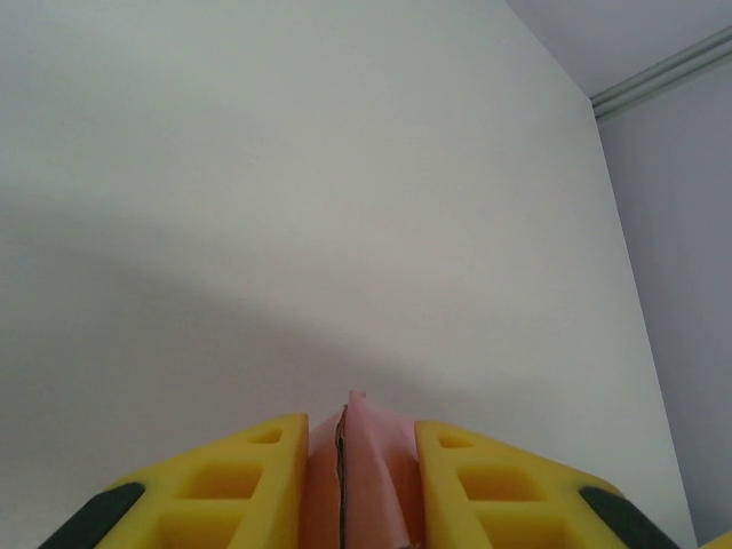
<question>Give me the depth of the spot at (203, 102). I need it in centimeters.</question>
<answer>Depth: 19.5 centimeters.</answer>
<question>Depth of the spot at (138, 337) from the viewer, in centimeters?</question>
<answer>It's 15.2 centimeters away.</answer>
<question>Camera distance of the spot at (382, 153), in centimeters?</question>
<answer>27.5 centimeters or so.</answer>
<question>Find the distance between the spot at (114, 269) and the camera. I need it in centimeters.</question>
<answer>About 15.3 centimeters.</answer>
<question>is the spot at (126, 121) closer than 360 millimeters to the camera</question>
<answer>Yep.</answer>
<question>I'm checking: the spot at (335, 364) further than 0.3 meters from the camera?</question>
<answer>Nope.</answer>
